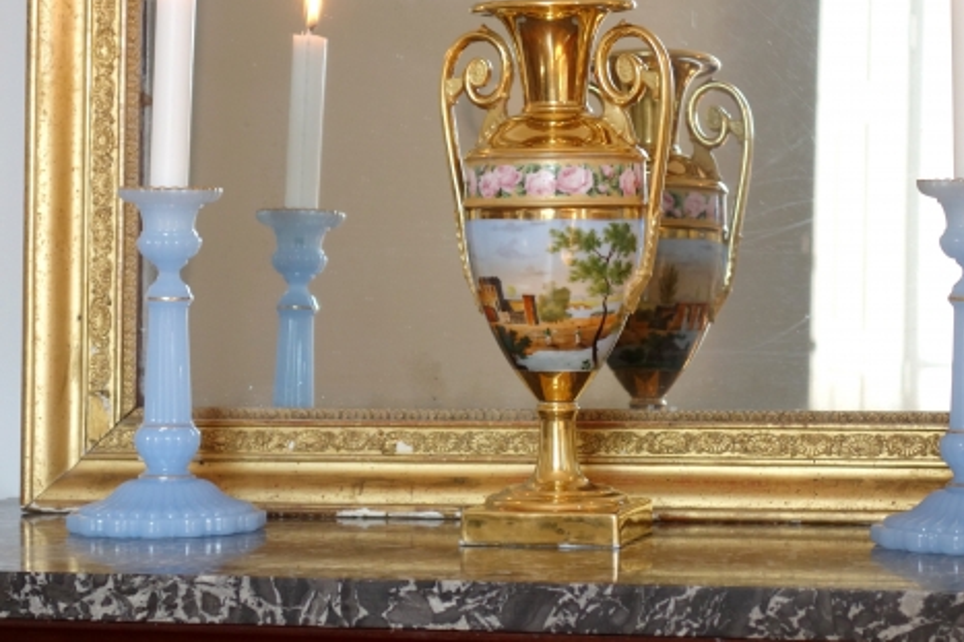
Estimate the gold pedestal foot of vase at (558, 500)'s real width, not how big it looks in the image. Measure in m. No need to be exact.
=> 0.12
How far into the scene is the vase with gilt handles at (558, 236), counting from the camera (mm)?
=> 1678
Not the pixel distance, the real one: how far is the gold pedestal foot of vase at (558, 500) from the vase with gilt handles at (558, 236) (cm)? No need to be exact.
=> 17
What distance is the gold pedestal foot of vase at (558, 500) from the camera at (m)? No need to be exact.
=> 1.70
